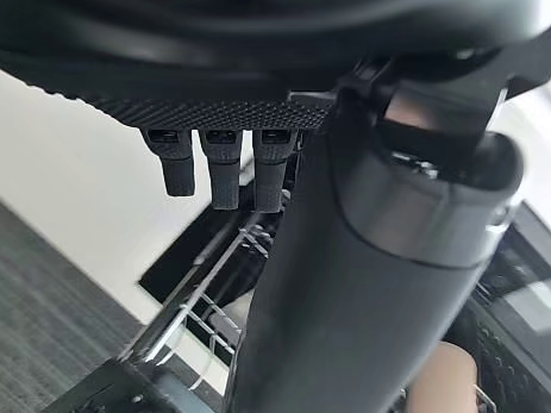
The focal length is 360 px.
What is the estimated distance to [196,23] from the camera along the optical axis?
0.052 m

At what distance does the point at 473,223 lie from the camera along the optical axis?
6.2 cm

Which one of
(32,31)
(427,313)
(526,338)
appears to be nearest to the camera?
(32,31)

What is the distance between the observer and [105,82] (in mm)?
62

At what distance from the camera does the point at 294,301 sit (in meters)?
0.080

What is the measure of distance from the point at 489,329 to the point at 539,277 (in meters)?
0.109

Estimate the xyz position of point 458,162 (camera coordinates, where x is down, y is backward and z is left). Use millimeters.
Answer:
(-7, -61, -30)

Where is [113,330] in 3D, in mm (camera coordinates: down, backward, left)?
(245, -701, 321)

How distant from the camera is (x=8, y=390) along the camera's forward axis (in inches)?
22.00

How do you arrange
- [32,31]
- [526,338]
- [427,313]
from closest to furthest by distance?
[32,31] < [427,313] < [526,338]

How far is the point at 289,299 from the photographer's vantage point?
8.1 cm

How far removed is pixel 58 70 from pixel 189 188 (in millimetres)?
103

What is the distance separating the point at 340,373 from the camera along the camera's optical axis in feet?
0.275

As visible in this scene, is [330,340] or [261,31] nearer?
[261,31]

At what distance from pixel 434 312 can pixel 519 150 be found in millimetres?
33

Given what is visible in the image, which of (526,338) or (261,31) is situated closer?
(261,31)

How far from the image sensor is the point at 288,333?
8.4cm

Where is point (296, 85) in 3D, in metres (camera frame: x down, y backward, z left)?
(-0.022, -0.064, -0.004)

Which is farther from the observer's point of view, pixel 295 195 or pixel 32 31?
pixel 295 195

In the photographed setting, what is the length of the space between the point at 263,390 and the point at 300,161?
6.2 cm

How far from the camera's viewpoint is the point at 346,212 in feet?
0.214

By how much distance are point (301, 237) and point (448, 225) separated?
0.087 feet

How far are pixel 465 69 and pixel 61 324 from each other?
0.764 m
